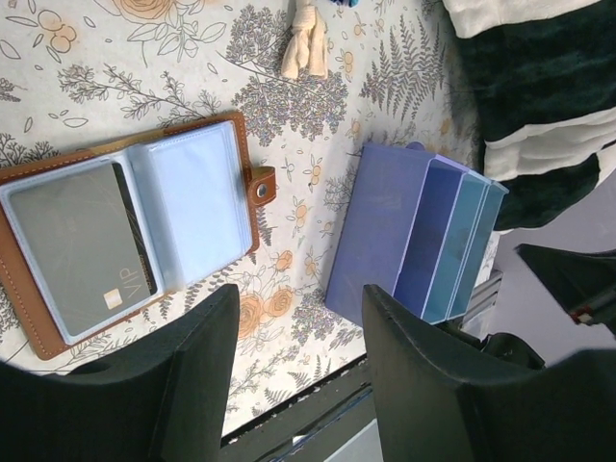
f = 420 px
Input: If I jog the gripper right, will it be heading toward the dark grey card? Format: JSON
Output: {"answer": false}
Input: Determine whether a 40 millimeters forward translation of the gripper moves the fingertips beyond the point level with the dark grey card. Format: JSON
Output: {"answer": false}
